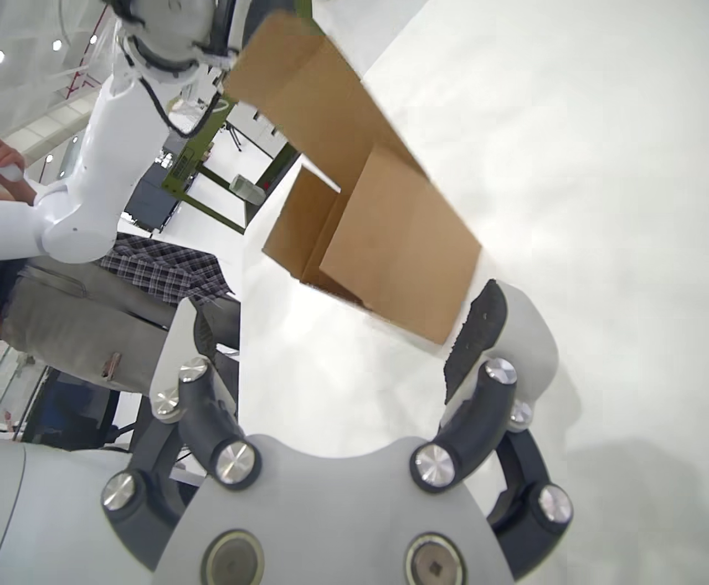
distance camera to the spot at pixel <322, 63>: 11 centimetres
distance from the carton @ <386, 245> to the spot at pixel <330, 375>: 16 centimetres
camera-to-carton @ <386, 245> distance: 14 centimetres
camera depth of the spot at pixel <330, 375>: 25 centimetres
